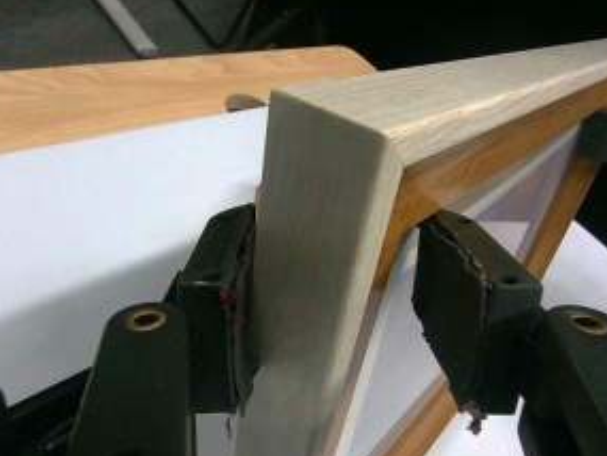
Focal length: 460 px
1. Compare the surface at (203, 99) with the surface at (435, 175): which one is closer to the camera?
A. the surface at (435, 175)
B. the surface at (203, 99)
A
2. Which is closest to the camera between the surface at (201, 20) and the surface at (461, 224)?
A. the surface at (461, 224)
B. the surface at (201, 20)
A
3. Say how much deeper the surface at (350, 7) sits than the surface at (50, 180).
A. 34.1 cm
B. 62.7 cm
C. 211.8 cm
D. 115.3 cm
D
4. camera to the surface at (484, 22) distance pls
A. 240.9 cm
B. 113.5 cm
B
